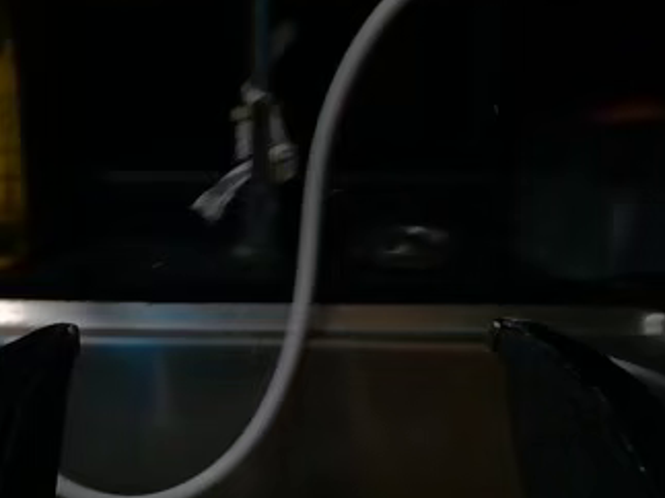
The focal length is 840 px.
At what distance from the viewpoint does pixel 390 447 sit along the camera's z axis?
1.834ft

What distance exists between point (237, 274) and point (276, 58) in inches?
5.96

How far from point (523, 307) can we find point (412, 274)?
7.4cm

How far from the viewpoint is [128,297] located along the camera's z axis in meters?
0.546

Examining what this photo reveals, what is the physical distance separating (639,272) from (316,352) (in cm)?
22.5

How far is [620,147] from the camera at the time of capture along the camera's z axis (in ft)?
1.815

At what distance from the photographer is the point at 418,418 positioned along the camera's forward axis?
55.5 centimetres

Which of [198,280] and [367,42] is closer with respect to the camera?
[367,42]

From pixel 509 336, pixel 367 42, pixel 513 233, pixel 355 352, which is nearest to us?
pixel 509 336

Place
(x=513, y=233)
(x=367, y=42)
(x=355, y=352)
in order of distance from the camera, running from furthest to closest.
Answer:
(x=513, y=233), (x=355, y=352), (x=367, y=42)

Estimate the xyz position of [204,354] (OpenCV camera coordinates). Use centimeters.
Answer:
(-8.3, 6.8, 53.7)

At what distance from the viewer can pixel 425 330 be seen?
551 mm

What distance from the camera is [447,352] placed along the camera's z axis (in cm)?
54.6

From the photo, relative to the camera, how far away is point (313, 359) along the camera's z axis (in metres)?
0.542

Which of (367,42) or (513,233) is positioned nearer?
(367,42)

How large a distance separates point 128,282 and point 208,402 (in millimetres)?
97

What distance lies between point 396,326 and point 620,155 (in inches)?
7.04

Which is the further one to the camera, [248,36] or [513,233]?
[513,233]

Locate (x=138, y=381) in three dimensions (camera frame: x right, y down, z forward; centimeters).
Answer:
(-12.7, 8.7, 53.7)

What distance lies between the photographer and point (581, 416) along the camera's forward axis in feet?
0.294

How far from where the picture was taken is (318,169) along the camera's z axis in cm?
50.7

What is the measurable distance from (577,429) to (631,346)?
0.496 meters

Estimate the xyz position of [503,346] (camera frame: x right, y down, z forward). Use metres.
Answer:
(0.021, 0.012, 0.110)
